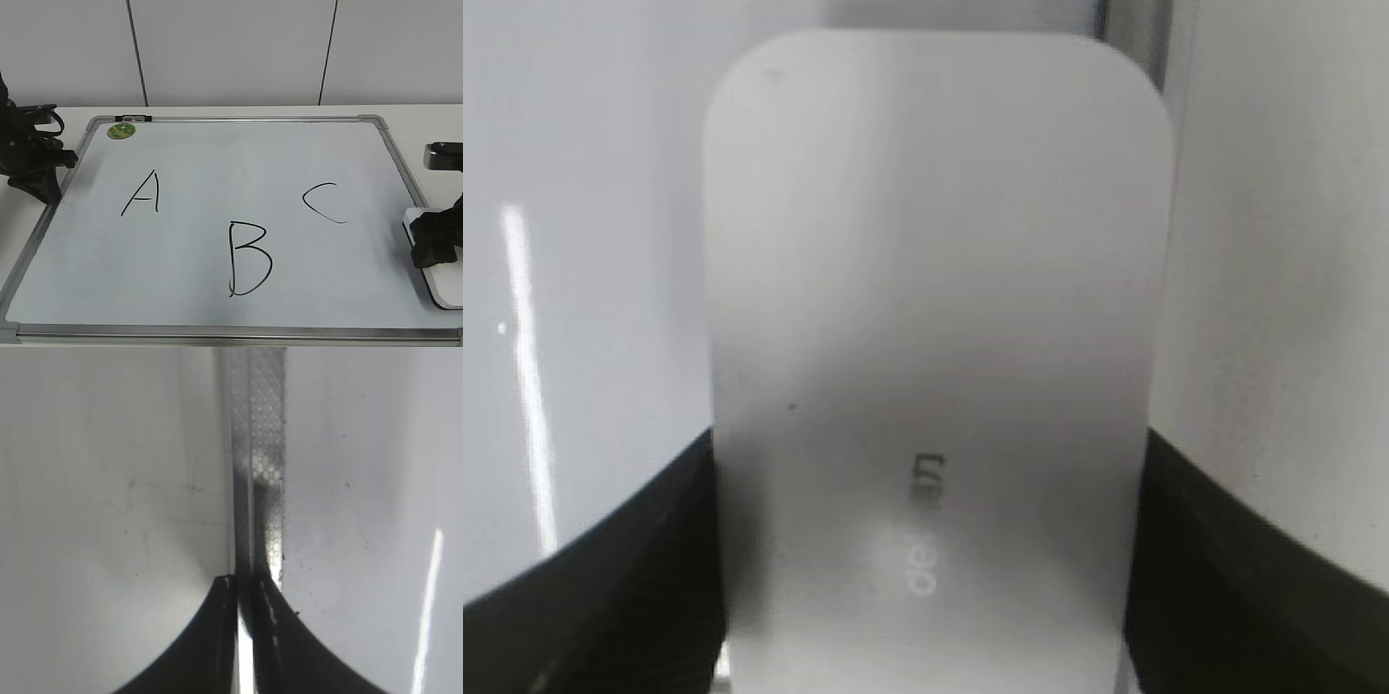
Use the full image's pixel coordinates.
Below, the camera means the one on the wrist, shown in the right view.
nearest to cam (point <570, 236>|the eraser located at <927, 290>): The eraser located at <927, 290>.
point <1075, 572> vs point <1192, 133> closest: Point <1075, 572>.
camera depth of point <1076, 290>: 3.6 in.
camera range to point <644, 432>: 7.0 in.
